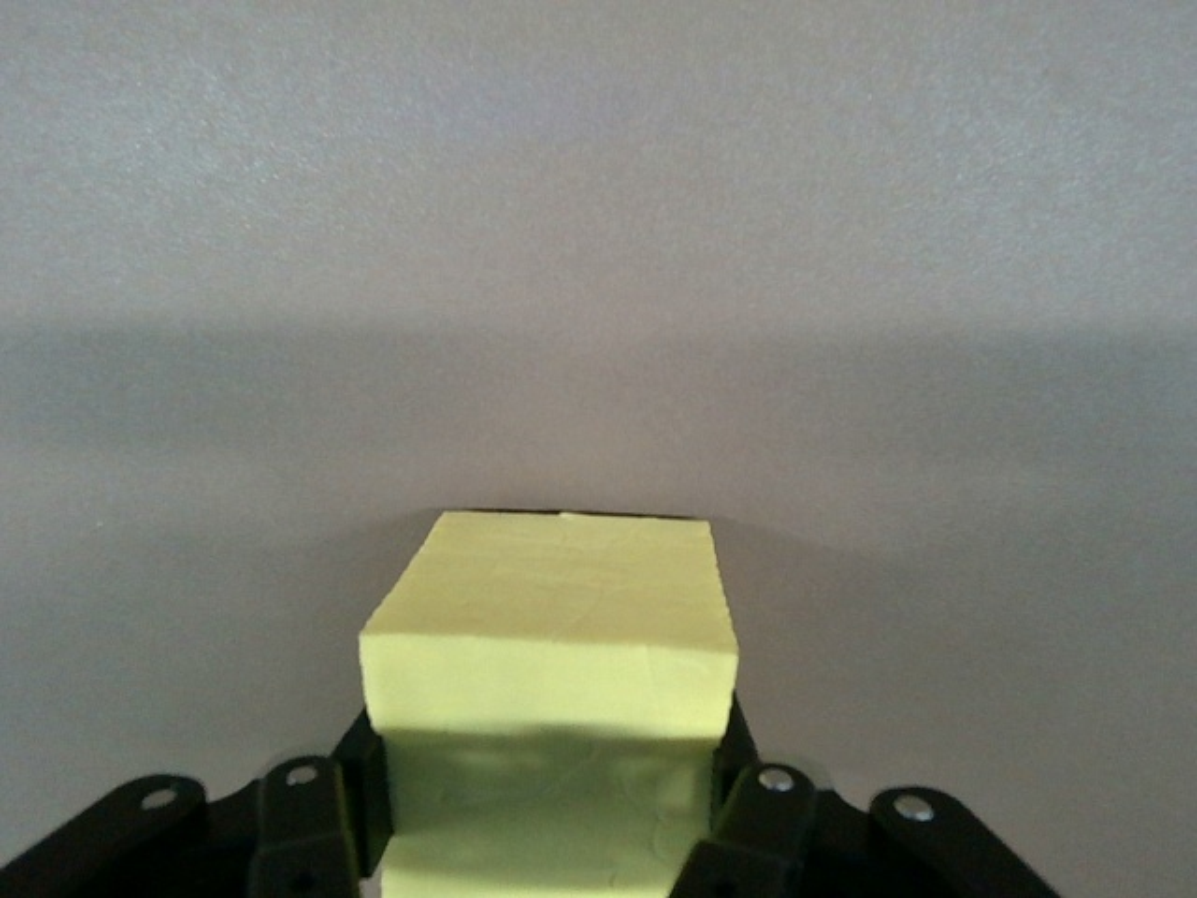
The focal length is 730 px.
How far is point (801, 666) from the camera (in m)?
0.190
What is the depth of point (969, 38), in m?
0.150
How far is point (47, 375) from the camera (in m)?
0.177
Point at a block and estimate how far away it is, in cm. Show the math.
Location: (550, 653)
Edge pixels: (367, 705), (728, 705)
Apparent size = 728 - 367 = 361 px
Actual size ≈ 6.1 cm
Distance = focal length × actual size / apparent size = 730 × 6.1 / 361 = 12.3 cm
